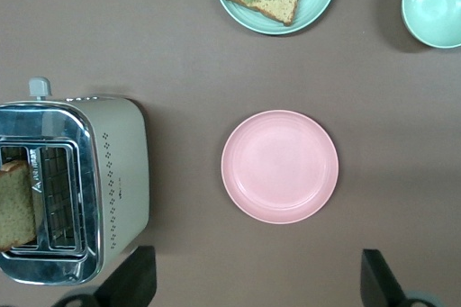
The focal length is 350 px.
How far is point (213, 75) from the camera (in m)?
0.597
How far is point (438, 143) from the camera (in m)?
0.598
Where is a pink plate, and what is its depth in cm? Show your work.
Location: (280, 167)
Edges: (221, 167), (338, 167)
Size in pixels = 338 - 221 = 117 px
Real size ≈ 20.3 cm
Depth = focal length × real size / size in pixels = 350 × 20.3 / 117 = 60.7 cm
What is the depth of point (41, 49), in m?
0.601
